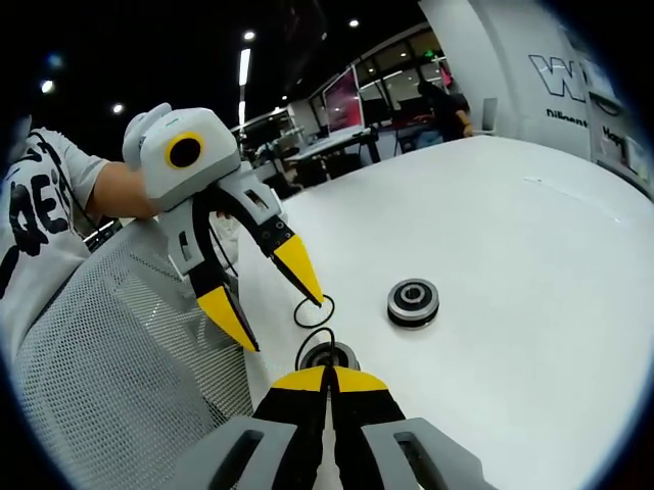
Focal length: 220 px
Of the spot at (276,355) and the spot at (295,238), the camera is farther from the spot at (276,355).
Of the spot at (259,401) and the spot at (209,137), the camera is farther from the spot at (259,401).
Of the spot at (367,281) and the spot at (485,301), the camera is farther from the spot at (367,281).
